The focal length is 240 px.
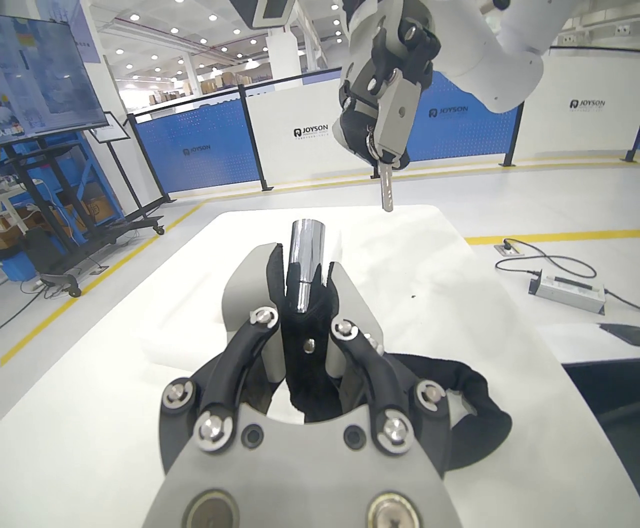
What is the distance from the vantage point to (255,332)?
0.282 feet

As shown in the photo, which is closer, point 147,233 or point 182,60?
point 147,233

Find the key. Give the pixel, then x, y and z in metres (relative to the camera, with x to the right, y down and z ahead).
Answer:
(385, 190), at (0.054, -0.054, 0.162)

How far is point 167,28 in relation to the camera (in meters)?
3.668

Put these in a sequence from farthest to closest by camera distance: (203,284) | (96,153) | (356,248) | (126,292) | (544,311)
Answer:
(96,153), (126,292), (544,311), (356,248), (203,284)

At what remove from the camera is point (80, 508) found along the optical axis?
6.40 inches

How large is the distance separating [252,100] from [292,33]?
2074mm

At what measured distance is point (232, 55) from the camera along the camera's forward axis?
170.37 inches

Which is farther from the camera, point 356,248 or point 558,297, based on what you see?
point 558,297

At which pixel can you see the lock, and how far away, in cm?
(307,239), 12.6 cm

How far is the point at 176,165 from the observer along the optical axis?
3.171 metres

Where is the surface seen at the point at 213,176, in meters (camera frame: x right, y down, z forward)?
(-1.244, -1.241, 3.197)

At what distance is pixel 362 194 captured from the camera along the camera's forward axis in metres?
2.507

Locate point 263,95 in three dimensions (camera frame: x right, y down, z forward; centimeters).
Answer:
(-46.9, -192.9, 259.5)

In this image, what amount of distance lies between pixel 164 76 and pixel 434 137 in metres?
4.403

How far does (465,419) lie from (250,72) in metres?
5.554

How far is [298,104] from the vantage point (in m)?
2.591

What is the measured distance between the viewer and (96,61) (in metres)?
2.362

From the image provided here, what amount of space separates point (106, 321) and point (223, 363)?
15.80 inches
